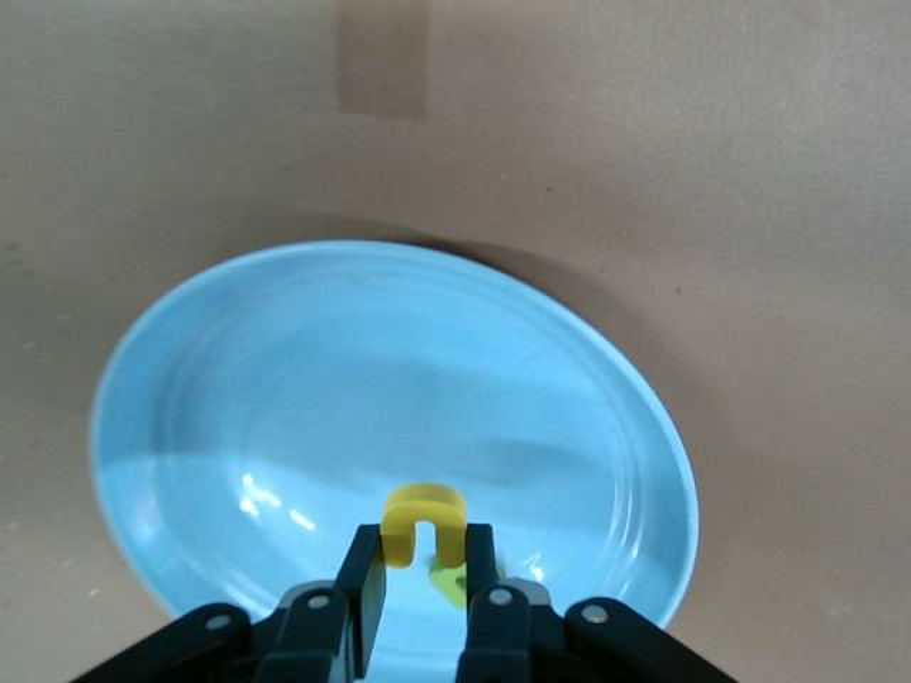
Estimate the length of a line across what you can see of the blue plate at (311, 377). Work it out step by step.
Physical size: about 17.4 cm
Opposite edges: (93, 425), (678, 436)
Size in pixels = sqrt((678 - 93)^2 + (436 - 425)^2) = 585 px
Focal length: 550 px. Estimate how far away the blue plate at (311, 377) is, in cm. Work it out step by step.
Depth = focal length * physical size / size in pixels = 550 * 17.4 / 585 = 16.4 cm
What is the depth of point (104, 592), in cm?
24.8
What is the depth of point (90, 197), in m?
0.164
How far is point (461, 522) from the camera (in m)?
0.148
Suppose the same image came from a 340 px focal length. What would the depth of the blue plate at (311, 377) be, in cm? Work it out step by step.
Depth = focal length * physical size / size in pixels = 340 * 17.4 / 585 = 10.1 cm
